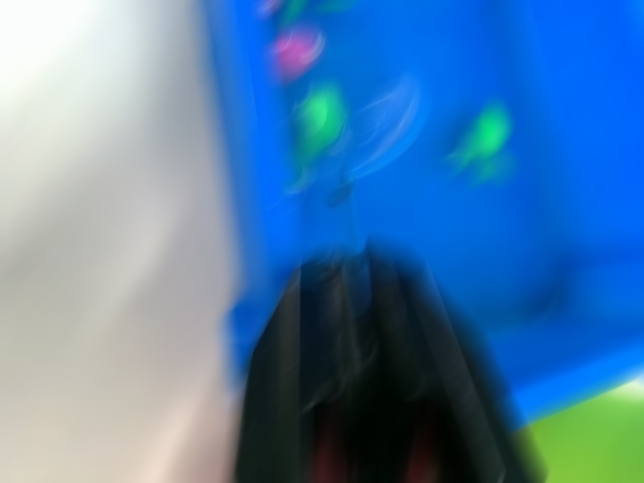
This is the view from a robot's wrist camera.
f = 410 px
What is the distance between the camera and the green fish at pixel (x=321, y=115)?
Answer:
15cm.
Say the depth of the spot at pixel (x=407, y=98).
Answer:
18cm.
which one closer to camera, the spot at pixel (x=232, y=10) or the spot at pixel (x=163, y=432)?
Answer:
The spot at pixel (x=232, y=10).
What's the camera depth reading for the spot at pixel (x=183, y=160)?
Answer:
16cm.
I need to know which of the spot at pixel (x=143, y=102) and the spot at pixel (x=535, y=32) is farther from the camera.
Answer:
The spot at pixel (x=535, y=32).
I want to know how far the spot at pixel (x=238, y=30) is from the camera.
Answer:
10cm.
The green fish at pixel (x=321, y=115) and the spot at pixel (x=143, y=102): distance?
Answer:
7cm.
